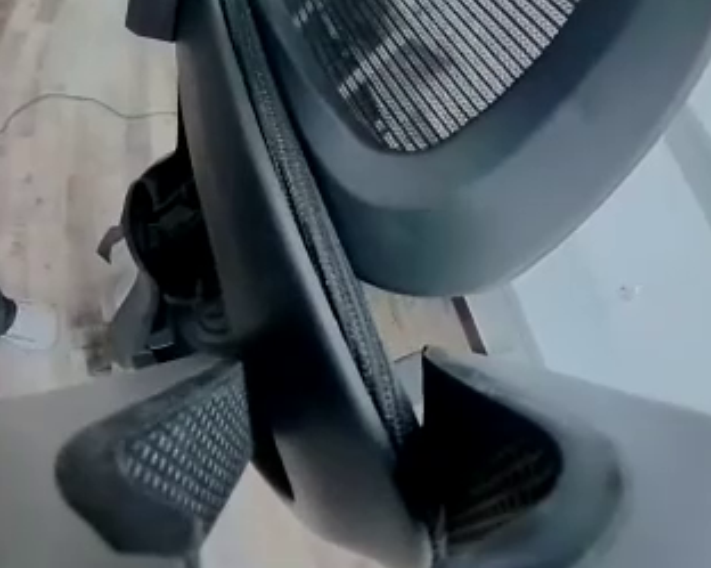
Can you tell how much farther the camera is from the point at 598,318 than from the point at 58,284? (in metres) 0.69 m.
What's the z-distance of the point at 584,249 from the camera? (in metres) Roughly 1.43 m.
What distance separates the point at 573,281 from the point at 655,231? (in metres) approx 0.42 m
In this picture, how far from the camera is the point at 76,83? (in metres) It's 0.83 m away.
